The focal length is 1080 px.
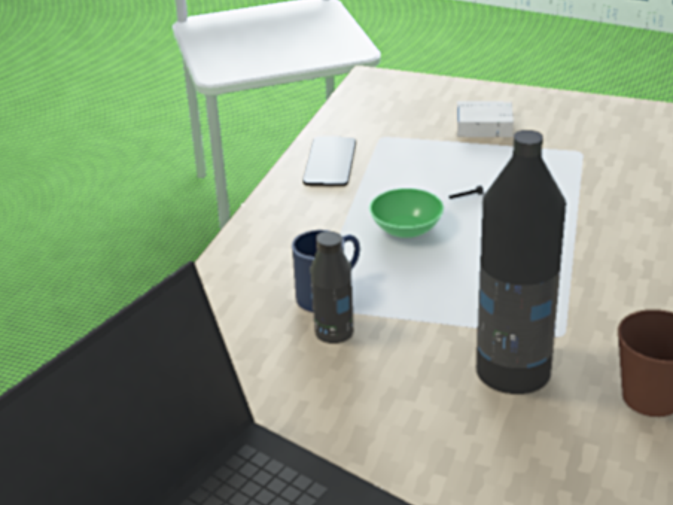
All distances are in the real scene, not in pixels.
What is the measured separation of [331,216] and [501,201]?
479 millimetres

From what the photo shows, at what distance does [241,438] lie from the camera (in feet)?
3.909

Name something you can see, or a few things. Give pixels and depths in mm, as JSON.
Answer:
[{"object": "bowl", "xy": [405, 210], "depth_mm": 1564}, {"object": "cup", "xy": [654, 377], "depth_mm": 1172}, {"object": "phone", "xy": [329, 161], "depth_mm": 1689}, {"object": "box", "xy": [484, 119], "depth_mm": 1738}]

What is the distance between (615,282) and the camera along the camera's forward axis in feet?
4.659

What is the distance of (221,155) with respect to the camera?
253.4cm

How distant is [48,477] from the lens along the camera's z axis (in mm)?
1011

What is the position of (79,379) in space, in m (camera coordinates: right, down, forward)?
(-0.246, 0.121, 1.032)

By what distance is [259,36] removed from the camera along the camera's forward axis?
2.634 m

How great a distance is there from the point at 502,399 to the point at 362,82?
33.20 inches

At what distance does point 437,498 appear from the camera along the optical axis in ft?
3.704

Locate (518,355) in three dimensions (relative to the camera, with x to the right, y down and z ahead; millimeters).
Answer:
(202, 114, 1219)

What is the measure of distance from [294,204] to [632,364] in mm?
599

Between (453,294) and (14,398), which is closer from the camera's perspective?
(14,398)

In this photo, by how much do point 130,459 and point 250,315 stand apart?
0.346 m

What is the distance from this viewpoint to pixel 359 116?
5.987ft

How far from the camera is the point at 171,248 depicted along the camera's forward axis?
8.896 ft
